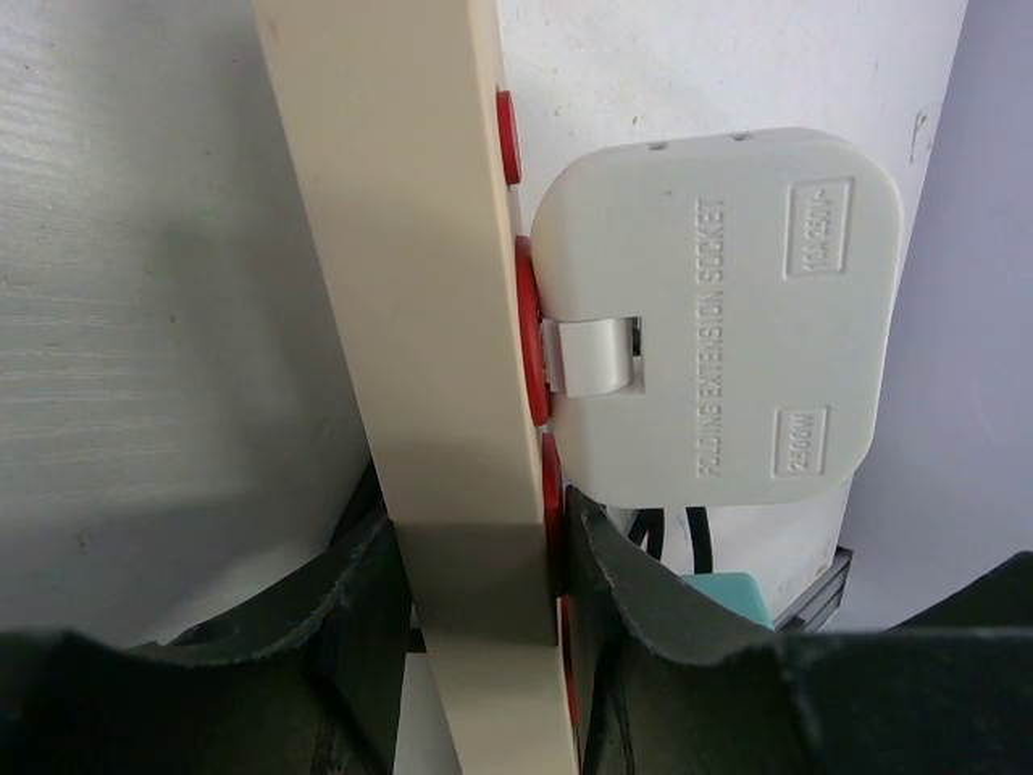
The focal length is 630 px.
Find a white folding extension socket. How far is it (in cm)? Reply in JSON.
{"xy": [744, 249], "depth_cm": 9.6}
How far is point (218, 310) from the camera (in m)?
0.126
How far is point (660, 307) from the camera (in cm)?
10.2
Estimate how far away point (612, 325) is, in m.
0.104
